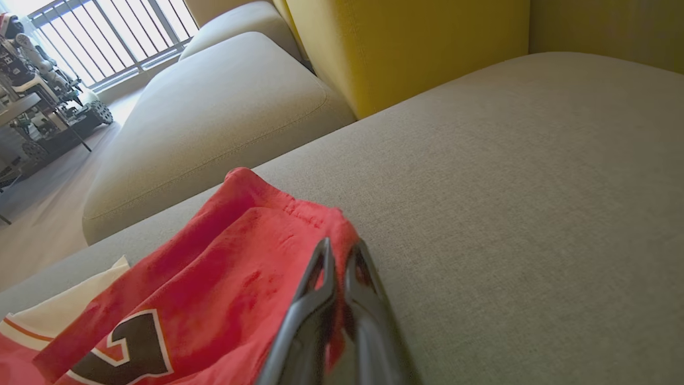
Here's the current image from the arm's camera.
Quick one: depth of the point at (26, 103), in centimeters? 181.7 centimeters or so.
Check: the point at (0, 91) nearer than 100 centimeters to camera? no
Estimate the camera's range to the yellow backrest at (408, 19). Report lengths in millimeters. Maybe 508 millimeters.
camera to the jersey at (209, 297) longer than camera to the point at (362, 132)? no
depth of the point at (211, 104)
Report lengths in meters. About 0.754 meters.
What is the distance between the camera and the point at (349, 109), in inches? Maybe 25.1 inches.
